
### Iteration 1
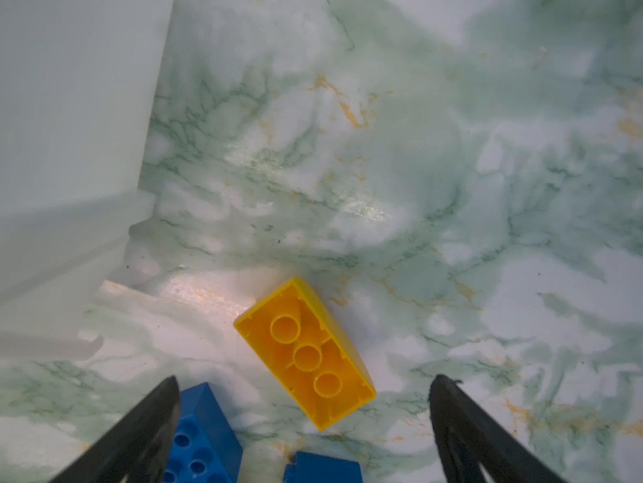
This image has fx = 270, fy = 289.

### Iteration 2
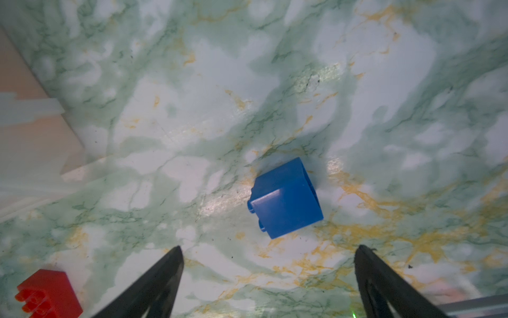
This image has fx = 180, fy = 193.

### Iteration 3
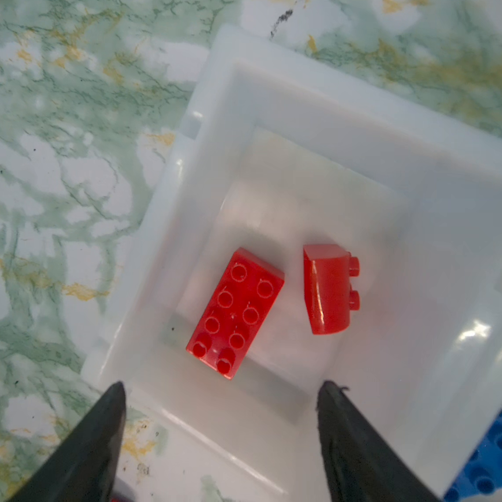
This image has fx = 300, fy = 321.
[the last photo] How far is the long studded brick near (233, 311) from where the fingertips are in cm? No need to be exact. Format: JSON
{"result_cm": 7}
